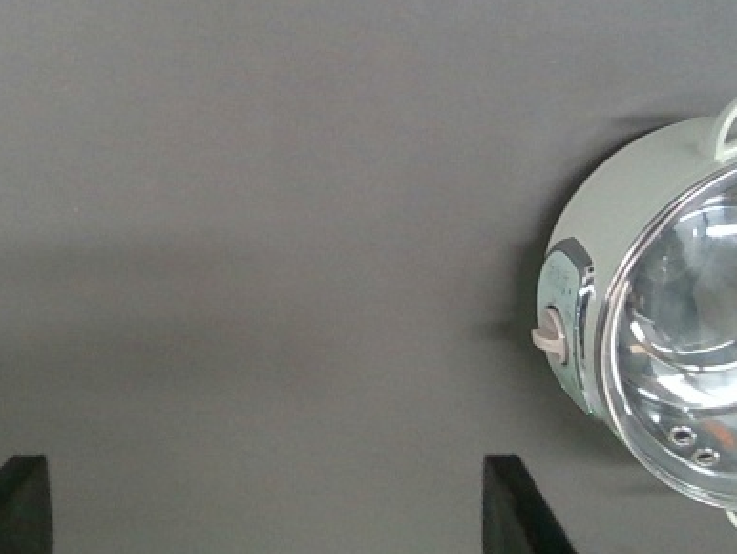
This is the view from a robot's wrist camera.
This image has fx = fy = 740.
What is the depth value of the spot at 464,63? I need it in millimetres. About 536 millimeters
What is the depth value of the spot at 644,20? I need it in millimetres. About 534 millimeters
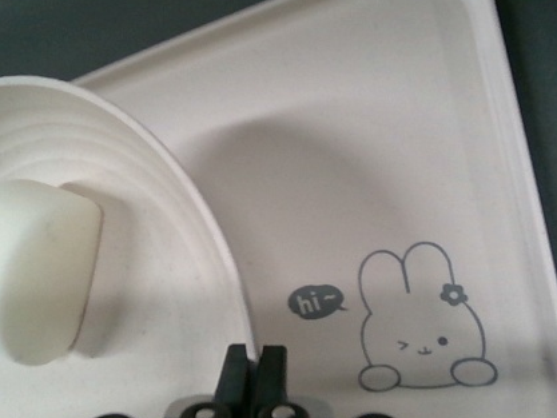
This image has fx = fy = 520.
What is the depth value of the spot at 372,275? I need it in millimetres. About 227 millimeters
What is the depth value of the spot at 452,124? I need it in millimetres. About 212 millimeters
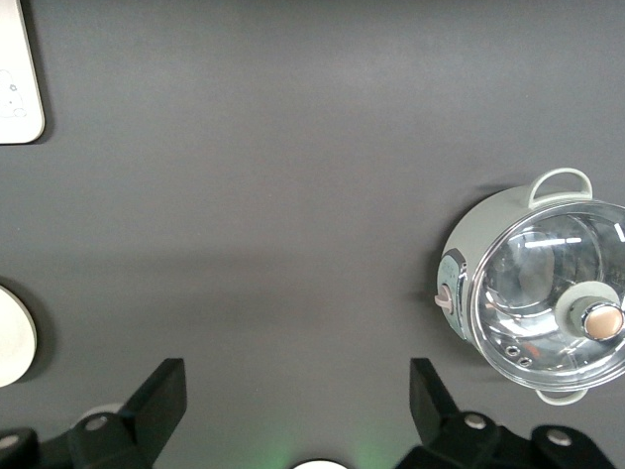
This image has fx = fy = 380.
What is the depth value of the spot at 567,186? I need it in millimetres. About 540 millimeters
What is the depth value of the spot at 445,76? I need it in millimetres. About 512 millimeters
